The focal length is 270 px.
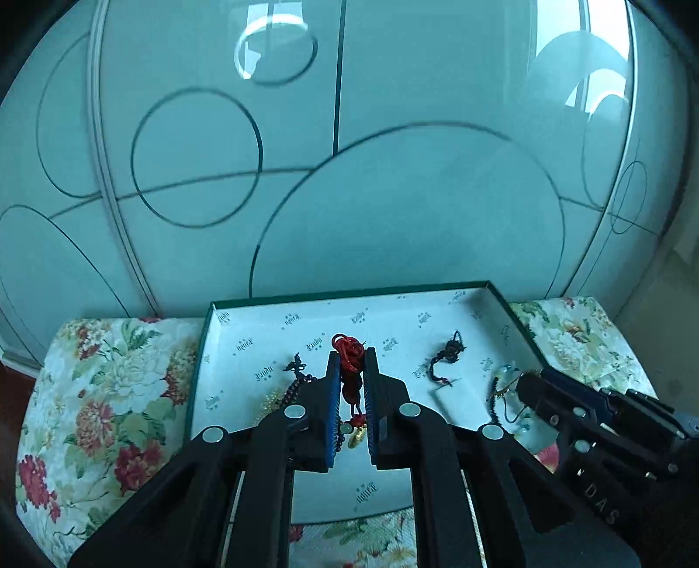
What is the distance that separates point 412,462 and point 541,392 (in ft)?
0.37

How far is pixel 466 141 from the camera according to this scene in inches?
8.98

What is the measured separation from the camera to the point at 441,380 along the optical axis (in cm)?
23.8

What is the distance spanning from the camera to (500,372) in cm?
24.6

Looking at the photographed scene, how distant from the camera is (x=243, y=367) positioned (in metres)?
0.24

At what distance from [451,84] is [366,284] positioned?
25.1 centimetres

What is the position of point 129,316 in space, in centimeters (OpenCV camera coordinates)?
(-35.1, 3.8, 31.2)

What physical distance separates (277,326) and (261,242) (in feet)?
0.30

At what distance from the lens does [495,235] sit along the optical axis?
12.23 inches

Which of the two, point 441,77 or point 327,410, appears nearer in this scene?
point 327,410

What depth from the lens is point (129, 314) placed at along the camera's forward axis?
0.31m

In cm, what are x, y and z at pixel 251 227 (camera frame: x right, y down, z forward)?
(-10.7, -6.8, 26.4)

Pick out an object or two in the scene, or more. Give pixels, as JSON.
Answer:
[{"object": "gold charm", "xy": [357, 438]}]

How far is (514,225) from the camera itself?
0.995 feet

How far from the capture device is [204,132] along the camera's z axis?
0.19 metres

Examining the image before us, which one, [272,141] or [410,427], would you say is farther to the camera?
[272,141]

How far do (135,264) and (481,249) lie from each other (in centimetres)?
45.6

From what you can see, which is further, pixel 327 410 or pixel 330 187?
pixel 330 187
